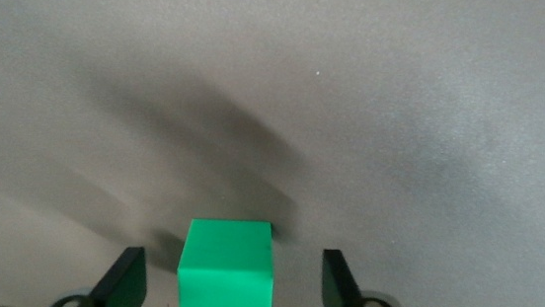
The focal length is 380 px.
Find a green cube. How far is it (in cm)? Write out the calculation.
Pixel: (225, 268)
Edge pixels: (178, 280), (272, 283)
Apparent size = √((272 − 178)² + (283 − 280)²) = 94 px
True size ≈ 3.0 cm
Distance from the camera = focal length × true size / apparent size = 380 × 3.0 / 94 = 12.1 cm
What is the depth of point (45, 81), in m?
0.139
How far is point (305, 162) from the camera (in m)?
0.149
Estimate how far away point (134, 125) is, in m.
0.144
